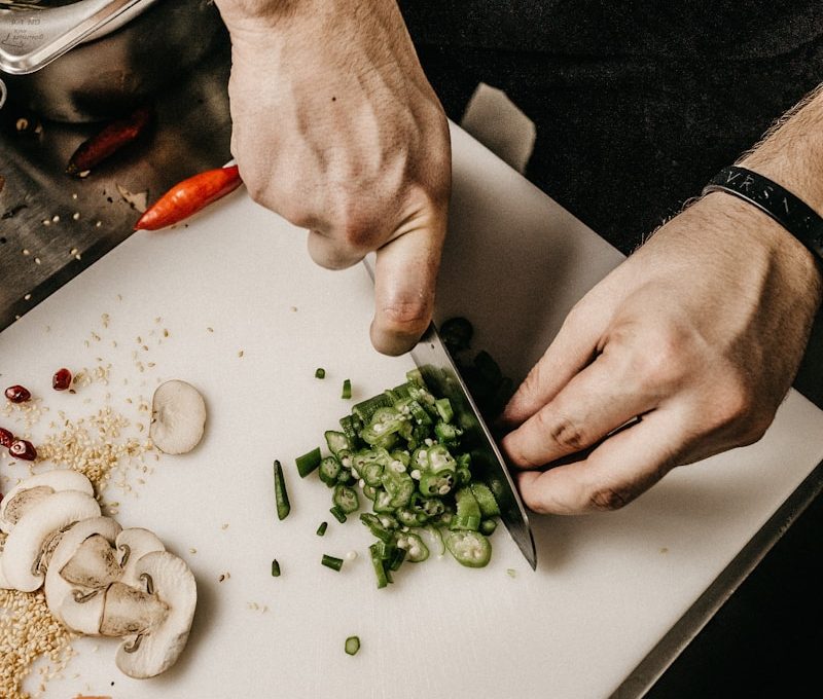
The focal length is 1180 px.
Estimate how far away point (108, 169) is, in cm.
64.5
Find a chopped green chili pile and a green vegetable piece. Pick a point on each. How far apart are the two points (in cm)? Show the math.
Chopped green chili pile: pixel (406, 479), depth: about 55.9 cm
Green vegetable piece: pixel (281, 492), depth: about 57.8 cm
Gap in the image plane: about 6.2 cm
Depth gap = 57.8 - 55.9 = 1.9 cm
Distance = sqrt(gap in the image plane^2 + depth gap^2) = sqrt(6.2^2 + 1.9^2) = 6.5 cm
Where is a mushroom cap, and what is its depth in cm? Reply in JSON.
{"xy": [173, 623], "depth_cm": 55.1}
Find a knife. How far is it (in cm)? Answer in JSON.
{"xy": [474, 430], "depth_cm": 54.5}
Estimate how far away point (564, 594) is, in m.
0.562
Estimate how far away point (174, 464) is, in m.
0.591
